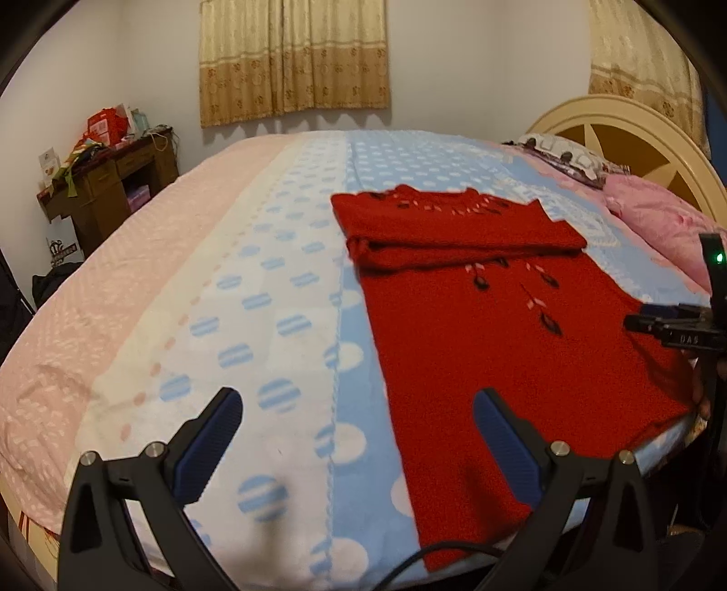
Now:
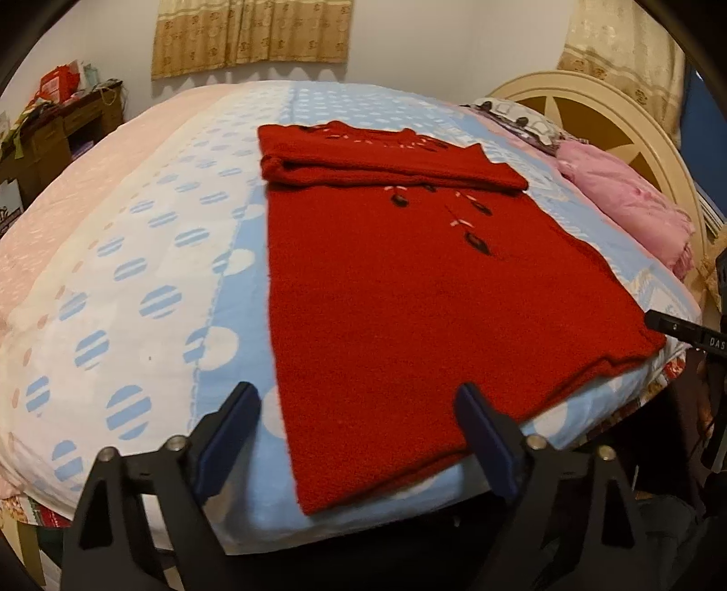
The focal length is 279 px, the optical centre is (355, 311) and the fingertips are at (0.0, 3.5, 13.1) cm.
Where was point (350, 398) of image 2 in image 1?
[462, 484]
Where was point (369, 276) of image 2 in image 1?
[468, 373]
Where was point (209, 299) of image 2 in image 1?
[329, 396]
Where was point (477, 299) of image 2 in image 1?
[555, 387]
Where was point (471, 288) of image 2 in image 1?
[550, 377]
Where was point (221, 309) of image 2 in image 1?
[342, 407]
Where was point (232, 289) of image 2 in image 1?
[350, 387]
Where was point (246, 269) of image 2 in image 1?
[358, 366]
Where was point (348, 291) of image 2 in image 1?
[452, 389]
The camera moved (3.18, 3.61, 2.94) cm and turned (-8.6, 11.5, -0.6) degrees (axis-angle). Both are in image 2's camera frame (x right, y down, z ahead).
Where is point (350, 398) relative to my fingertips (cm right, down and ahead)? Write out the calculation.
Same point in image 1: (462, 484)
Lens distortion: too large to triangulate
Depth ≈ 10.9 cm
Right of the camera = (x − centre x) × depth ÷ focal length = (350 − 355) × 10.9 ÷ 279 = -0.2 cm
Down from the camera = (y − centre y) × depth ÷ focal length = (398 − 311) × 10.9 ÷ 279 = 3.4 cm
Offset = (right, down, depth) − fingertips = (-0.2, 3.4, 10.9) − (0.0, 3.5, 13.1) = (-0.2, -0.1, -2.2) cm
Is that point where the fingertips would close? yes
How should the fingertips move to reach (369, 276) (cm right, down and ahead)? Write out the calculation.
Same point in image 1: (468, 373)
Lens distortion: too large to triangulate
Depth ≈ 16.5 cm
Right of the camera = (x − centre x) × depth ÷ focal length = (369 − 355) × 16.5 ÷ 279 = 0.8 cm
Down from the camera = (y − centre y) × depth ÷ focal length = (276 − 311) × 16.5 ÷ 279 = -2.1 cm
Offset = (right, down, depth) − fingertips = (0.8, -2.1, 16.5) − (0.0, 3.5, 13.1) = (0.8, -5.6, 3.4) cm
Is that point where the fingertips would close? no
